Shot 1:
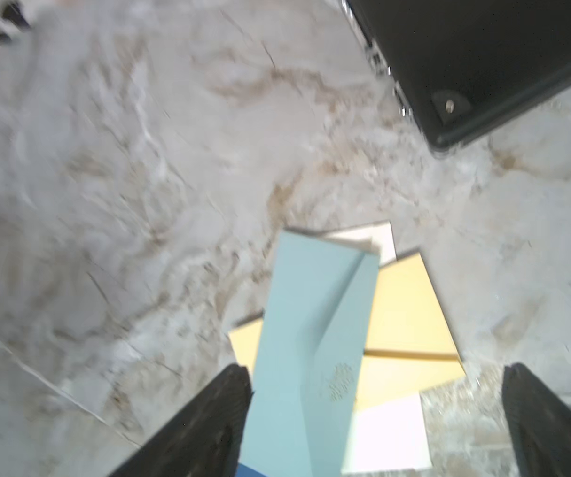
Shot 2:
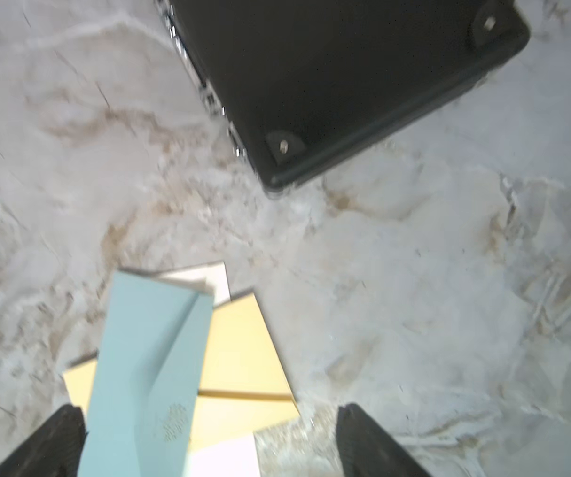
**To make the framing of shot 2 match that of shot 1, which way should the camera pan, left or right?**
left

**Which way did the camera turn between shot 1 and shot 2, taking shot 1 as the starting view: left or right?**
right

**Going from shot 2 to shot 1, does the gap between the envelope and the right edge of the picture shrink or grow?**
shrink

